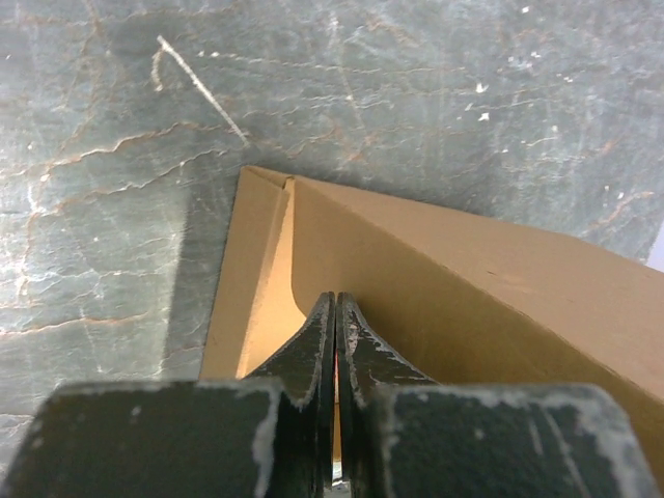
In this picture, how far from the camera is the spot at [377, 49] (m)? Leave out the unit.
0.26

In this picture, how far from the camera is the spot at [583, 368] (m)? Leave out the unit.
0.09

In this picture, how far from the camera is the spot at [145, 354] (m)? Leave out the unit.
0.24

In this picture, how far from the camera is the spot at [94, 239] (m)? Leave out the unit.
0.21

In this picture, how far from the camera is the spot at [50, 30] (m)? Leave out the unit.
0.17

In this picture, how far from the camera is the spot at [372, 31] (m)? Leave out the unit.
0.26

